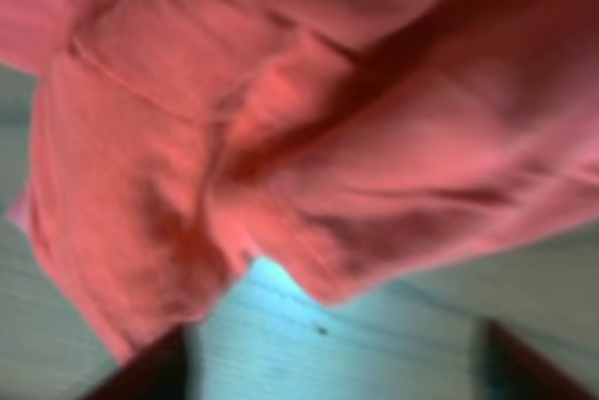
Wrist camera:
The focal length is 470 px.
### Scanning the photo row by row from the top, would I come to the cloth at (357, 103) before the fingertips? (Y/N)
Y

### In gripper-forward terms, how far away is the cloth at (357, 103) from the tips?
8.4 cm

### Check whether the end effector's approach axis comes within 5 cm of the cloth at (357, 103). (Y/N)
Y

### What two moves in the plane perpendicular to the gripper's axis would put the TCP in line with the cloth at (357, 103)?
right by 0.8 cm; up by 3.1 cm

